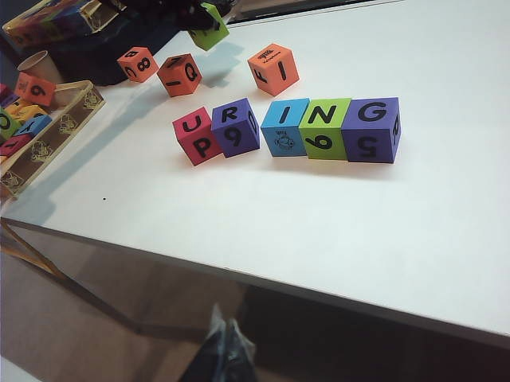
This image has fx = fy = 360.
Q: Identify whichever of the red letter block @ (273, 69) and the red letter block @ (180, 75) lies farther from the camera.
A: red letter block @ (180, 75)
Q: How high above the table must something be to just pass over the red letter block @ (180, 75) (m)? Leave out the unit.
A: 0.051
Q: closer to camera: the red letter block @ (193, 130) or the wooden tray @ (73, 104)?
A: red letter block
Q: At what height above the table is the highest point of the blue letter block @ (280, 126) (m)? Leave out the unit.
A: 0.051
